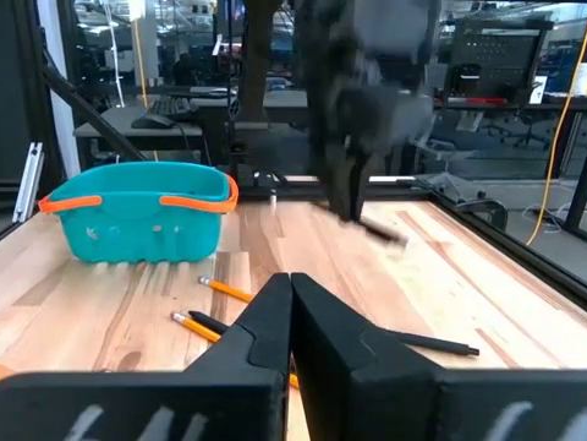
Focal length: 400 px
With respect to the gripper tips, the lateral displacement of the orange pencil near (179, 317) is 8.8 centimeters to the left.
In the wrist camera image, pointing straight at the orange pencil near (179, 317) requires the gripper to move down.
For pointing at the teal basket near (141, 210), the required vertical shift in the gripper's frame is down.
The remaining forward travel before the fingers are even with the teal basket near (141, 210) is 33.8 centimeters.
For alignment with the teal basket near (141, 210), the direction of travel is left.
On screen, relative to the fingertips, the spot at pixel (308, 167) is higher.
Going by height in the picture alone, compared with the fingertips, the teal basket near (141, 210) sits higher.
